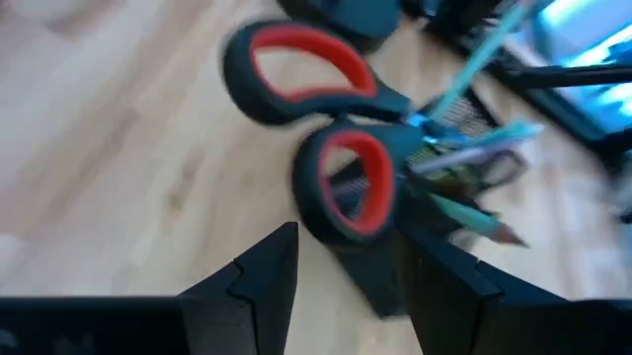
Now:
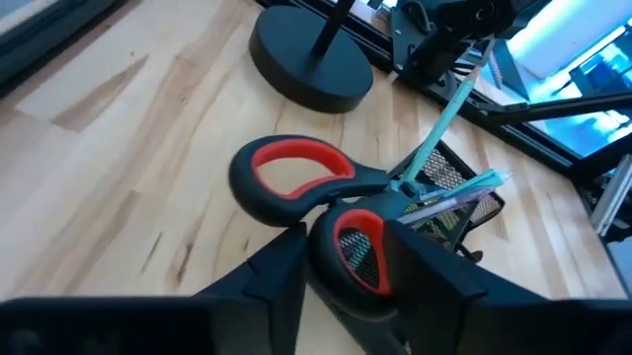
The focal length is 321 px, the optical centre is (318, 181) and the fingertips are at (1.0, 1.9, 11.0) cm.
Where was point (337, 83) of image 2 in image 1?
[360, 19]
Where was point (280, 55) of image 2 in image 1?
out of view
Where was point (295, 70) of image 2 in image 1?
[316, 0]
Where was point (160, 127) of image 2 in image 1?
[165, 45]
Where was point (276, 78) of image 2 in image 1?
[295, 7]
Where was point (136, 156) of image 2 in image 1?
[137, 73]
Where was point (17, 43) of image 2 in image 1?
out of view
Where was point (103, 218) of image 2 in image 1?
[96, 136]
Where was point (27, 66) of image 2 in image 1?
out of view
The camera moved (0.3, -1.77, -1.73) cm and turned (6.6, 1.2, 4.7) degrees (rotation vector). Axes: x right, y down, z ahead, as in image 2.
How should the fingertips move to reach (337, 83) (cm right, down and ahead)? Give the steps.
In image 1: (360, 19)
Lens distortion: small
With the camera's turn undone = (360, 19) rotated by (-6.6, -1.2, -4.7) degrees = (340, 61)
Disparity in y = 61 - 83 = -22 px
Pixels from centre = 61 - 181 = -120 px
Depth = (focal length * move down - pixels from centre * move ahead) / disparity = (321 * (-1.77) - (-120) * (-1.73)) / (-22) = (-568.17 - 207.6) / (-22) = -775.77 / (-22) = 35.3 cm
Right of the camera = (x - centre x) * depth / focal length = (337 - 318) * 35.3 / 321 = 2.1 cm
Down from the camera = (y - centre y) * depth / focal length = (83 - 181) * 35.3 / 321 = -10.8 cm
From the fingertips = (right, down, depth) - fingertips = (2.1, -10.8, 35.3) - (1.0, 1.9, 11.0) = (1.1, -12.7, 24.3) cm
Between the fingers? no
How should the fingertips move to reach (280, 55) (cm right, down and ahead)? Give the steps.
In image 1: out of view, so can't triangulate
Depth by eye ≈ 32.6 cm
Right of the camera = (x - centre x) * depth / focal length = (280 - 318) * 32.6 / 321 = -3.9 cm
Down from the camera = (y - centre y) * depth / focal length = (55 - 181) * 32.6 / 321 = -12.8 cm
From the fingertips = (right, down, depth) - fingertips = (-3.9, -12.8, 32.6) - (1.0, 1.9, 11.0) = (-4.9, -14.7, 21.6) cm
Between the fingers? no
